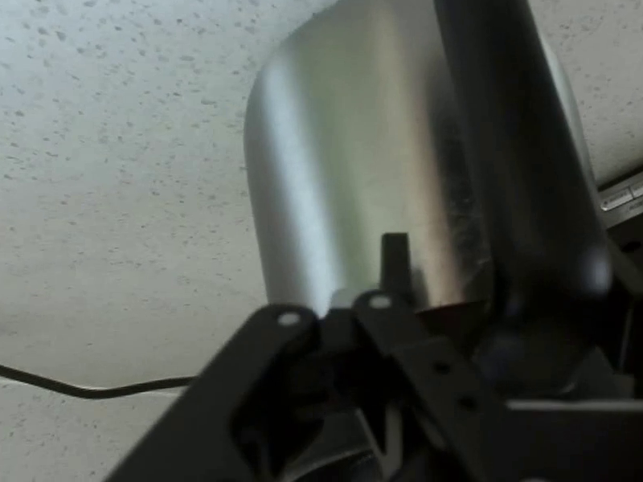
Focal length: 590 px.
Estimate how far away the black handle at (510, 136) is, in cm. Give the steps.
True size ≈ 2.8 cm
Edges: (465, 148), (567, 123)
Apparent size = sqrt((567 - 465)^2 + (148 - 123)^2) = 105 px
Depth = focal length * true size / apparent size = 590 * 2.8 / 105 = 15.7 cm
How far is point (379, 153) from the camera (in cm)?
19.5
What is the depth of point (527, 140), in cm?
15.5
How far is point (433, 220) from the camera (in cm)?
18.2
